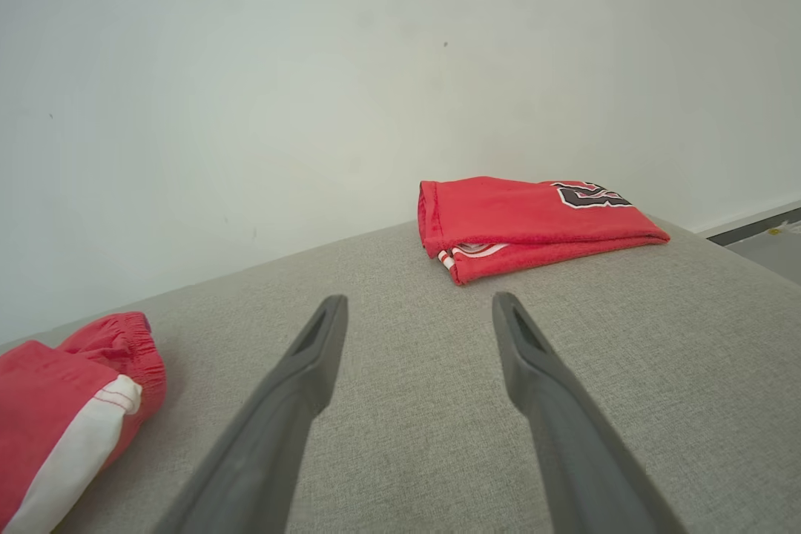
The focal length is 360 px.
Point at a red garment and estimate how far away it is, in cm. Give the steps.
Position in the image: (500, 225)
Opposite edges: (419, 234), (645, 216)
Span in the image = √((645 − 419)² + (234 − 216)²) = 227 px
Physical span ≈ 21.6 cm
Distance = focal length × physical span / span in the image = 360 × 21.6 / 227 = 34.3 cm
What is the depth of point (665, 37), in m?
0.600
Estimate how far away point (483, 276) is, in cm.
30.8
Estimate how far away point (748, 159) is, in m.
0.755
